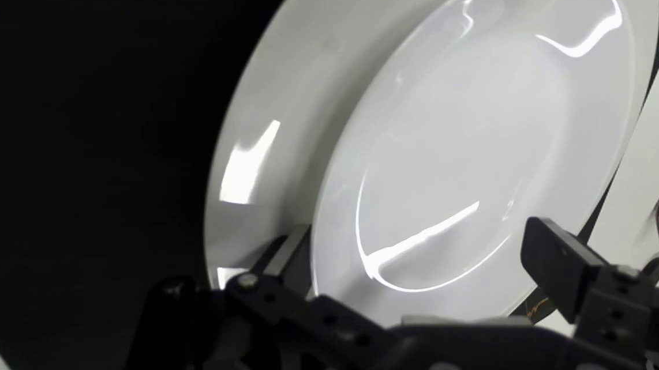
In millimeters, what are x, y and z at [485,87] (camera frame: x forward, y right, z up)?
(180, 67, 42)

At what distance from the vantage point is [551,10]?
0.164 meters

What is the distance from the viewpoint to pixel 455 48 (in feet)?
0.521

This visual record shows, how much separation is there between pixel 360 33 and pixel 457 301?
166 mm

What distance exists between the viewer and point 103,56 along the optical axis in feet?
0.386

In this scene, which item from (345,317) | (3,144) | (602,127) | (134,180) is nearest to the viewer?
(345,317)

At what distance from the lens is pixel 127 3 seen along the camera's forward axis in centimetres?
11.4

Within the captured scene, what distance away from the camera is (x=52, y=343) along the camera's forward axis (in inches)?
6.08

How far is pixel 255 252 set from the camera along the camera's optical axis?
0.493 feet

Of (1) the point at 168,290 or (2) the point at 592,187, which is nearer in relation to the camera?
(1) the point at 168,290

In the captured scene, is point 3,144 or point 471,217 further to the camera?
point 471,217

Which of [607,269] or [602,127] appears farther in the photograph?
[602,127]

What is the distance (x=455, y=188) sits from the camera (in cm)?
20.6

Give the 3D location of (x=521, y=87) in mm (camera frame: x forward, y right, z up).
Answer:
(190, 88, 45)

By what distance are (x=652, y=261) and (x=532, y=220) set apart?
1.449 feet

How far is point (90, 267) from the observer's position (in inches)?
5.79

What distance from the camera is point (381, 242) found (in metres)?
0.197

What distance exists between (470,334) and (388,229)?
0.102 metres

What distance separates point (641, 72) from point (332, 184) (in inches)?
7.03

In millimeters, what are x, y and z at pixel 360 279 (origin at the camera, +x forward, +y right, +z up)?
(197, 15, -44)

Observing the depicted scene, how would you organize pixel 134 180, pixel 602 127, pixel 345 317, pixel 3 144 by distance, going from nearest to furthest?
pixel 345 317
pixel 3 144
pixel 134 180
pixel 602 127

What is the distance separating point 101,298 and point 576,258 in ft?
0.531

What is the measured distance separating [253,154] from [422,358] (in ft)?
0.261
